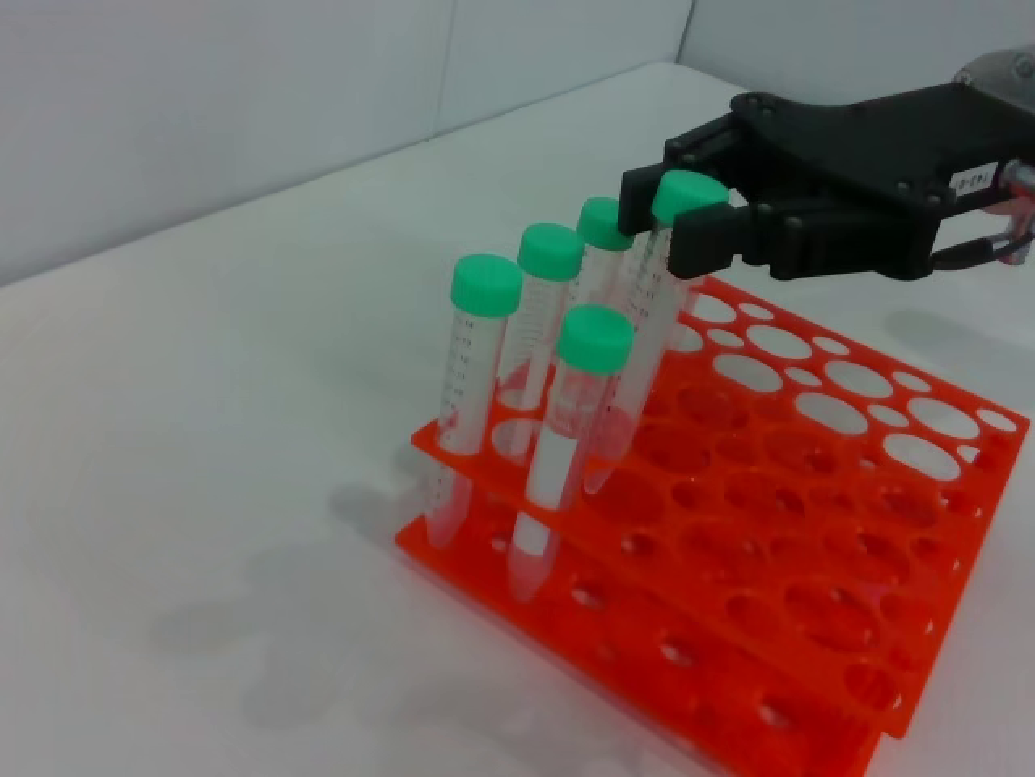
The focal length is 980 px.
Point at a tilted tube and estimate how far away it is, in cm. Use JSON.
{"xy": [684, 195], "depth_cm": 30.0}
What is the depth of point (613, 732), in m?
0.310
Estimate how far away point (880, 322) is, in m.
0.585
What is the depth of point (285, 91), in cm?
53.9
